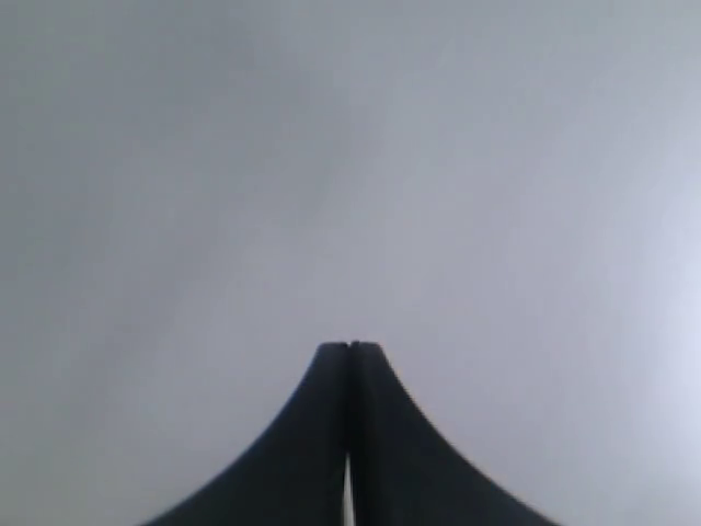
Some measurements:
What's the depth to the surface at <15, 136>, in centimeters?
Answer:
About 41.7 centimeters
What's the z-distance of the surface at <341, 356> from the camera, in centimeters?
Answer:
About 11.0 centimeters
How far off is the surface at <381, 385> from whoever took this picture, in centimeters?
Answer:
About 9.6 centimeters
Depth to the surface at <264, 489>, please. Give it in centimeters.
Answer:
About 6.5 centimeters
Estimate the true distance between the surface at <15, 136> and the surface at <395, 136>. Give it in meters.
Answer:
About 0.293 meters
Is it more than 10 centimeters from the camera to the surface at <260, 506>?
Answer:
No
